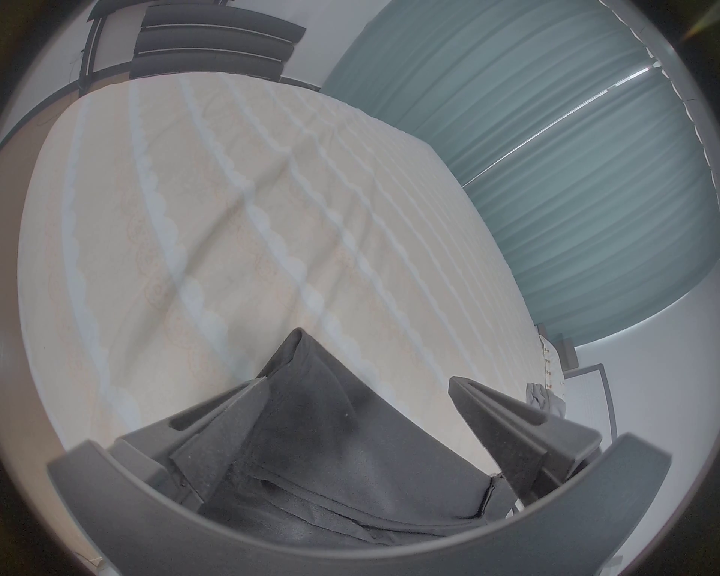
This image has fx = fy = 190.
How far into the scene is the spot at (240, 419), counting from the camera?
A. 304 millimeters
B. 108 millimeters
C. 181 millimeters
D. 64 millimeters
D
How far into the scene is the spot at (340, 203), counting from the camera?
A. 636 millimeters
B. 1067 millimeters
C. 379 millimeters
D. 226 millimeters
D
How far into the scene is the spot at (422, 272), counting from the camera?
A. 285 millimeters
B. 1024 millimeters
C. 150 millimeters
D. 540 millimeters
A
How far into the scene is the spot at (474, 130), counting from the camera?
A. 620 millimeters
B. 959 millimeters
B
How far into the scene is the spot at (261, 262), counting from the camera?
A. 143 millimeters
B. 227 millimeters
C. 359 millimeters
A
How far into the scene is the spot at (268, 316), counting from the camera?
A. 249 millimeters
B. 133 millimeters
B
